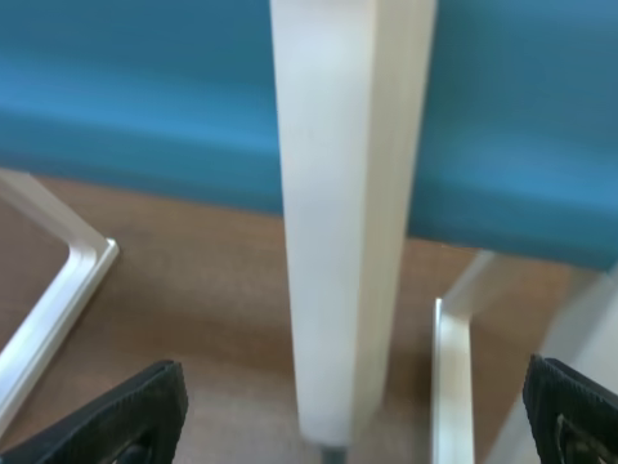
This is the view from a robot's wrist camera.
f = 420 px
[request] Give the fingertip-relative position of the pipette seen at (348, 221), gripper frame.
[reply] left by 0.2 cm, up by 4.0 cm, forward by 0.5 cm
